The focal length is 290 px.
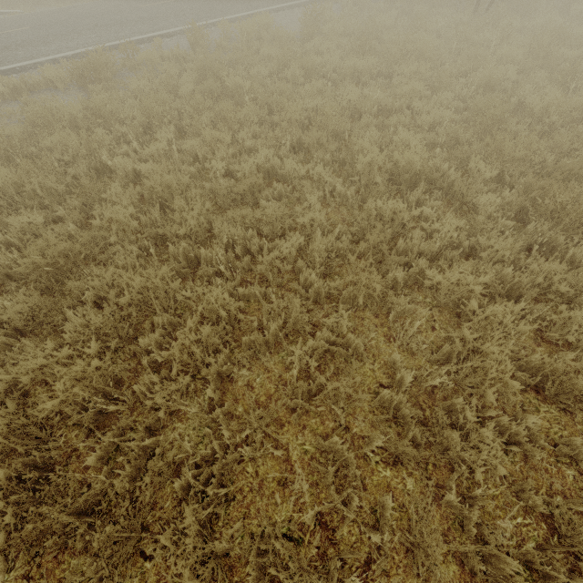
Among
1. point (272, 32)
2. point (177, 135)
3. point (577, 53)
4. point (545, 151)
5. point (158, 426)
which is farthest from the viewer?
point (272, 32)

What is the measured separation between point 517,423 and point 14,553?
4.44 meters

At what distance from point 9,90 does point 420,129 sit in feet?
31.9

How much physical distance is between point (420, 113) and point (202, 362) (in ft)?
20.9

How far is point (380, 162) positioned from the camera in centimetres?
455

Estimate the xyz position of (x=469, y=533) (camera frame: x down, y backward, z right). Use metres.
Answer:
(1.88, -2.27, 1.38)

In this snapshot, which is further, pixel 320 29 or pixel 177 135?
pixel 320 29

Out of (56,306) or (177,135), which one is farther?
(177,135)

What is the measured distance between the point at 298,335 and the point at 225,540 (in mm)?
1930

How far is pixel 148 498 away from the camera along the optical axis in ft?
7.50

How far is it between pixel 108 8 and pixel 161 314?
51.3 feet

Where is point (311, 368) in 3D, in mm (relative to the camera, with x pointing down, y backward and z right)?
(761, -2883, 203)

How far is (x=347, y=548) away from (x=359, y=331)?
196cm

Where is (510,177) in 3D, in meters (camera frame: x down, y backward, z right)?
(-1.88, -4.80, 3.61)

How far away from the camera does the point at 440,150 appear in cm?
527

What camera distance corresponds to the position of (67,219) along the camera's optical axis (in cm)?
426

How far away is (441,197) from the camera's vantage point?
4.61 m

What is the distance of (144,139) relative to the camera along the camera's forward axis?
19.5 ft

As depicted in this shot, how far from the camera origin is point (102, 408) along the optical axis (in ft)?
9.37

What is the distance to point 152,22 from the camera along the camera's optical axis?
10516 millimetres

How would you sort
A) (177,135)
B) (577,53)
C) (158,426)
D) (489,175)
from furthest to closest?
(577,53)
(177,135)
(489,175)
(158,426)

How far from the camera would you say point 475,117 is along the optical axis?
17.1 ft

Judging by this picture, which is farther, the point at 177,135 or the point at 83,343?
the point at 177,135
